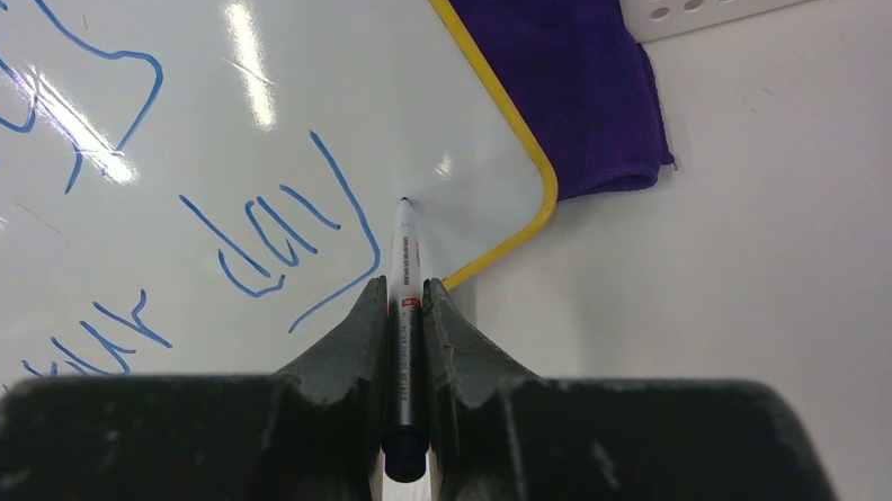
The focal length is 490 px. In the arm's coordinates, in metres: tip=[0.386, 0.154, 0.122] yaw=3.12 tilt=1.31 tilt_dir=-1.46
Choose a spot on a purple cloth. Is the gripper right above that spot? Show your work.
Purple cloth: at (535, 6)
Going straight down, the gripper lands at: (406, 287)
Gap right in the image ≈ 0.039 m
Gap up in the image ≈ 0.190 m
Image right, in the arm's axes = (cos(yaw), sin(yaw)) = (cos(3.12), sin(3.12)) = (-1.000, 0.022)
Image up, in the arm's axes = (-sin(yaw), cos(yaw)) = (-0.022, -1.000)
Move = gap right × image right + gap up × image up = 0.039 × (-1.000, 0.022) + 0.190 × (-0.022, -1.000) = (-0.043, -0.189) m
Target = tip + move = (0.386, 0.154) + (-0.043, -0.189) = (0.343, -0.035) m
Distance to move = √((-0.043)² + (-0.189)²) = 0.194 m
Lined up (within 0.02 m)? 0.194 ≥ 0.02, so no
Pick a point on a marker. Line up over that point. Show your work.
Marker: at (406, 413)
Going straight down, the gripper lands at: (406, 287)
Gap right in the image ≈ 0.021 m
Gap up in the image ≈ -0.038 m
Image right, in the arm's axes = (cos(yaw), sin(yaw)) = (cos(3.12), sin(3.12)) = (-1.000, 0.022)
Image up, in the arm's axes = (-sin(yaw), cos(yaw)) = (-0.022, -1.000)
Move = gap right × image right + gap up × image up = 0.021 × (-1.000, 0.022) + (-0.038) × (-0.022, -1.000) = (-0.020, 0.038) m
Target = tip + move = (0.386, 0.154) + (-0.020, 0.038) = (0.366, 0.192) m
Distance to move = √((-0.020)² + 0.038²) = 0.043 m
Lined up to begin with (within 0.02 m)? 0.043 ≥ 0.02, so no
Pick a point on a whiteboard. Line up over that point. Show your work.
Whiteboard: at (201, 115)
Going straight down, the gripper lands at: (406, 287)
Gap right in the image ≈ -0.081 m
Gap up in the image ≈ 0.074 m
Image right, in the arm's axes = (cos(yaw), sin(yaw)) = (cos(3.12), sin(3.12)) = (-1.000, 0.022)
Image up, in the arm's axes = (-sin(yaw), cos(yaw)) = (-0.022, -1.000)
Move = gap right × image right + gap up × image up = -0.081 × (-1.000, 0.022) + 0.074 × (-0.022, -1.000) = (0.079, -0.076) m
Target = tip + move = (0.386, 0.154) + (0.079, -0.076) = (0.465, 0.078) m
Distance to move = √(0.079² + (-0.076)²) = 0.110 m
Lined up to begin with (within 0.02 m)? 0.110 ≥ 0.02, so no
